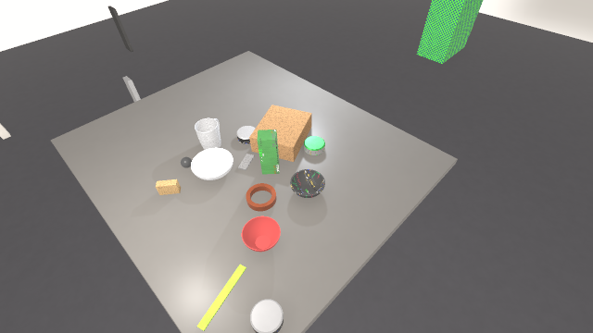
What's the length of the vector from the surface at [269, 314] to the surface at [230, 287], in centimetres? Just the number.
15
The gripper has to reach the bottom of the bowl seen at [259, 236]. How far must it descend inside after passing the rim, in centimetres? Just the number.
6
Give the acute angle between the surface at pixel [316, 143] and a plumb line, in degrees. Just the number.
89
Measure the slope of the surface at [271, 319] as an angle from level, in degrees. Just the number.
0
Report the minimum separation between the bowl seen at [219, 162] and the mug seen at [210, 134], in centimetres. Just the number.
3
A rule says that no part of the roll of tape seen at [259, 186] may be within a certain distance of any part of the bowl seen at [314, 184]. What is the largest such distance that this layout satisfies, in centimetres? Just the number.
6
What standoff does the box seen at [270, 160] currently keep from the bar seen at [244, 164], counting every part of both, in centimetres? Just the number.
5
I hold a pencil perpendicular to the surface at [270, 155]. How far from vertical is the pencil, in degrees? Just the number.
90
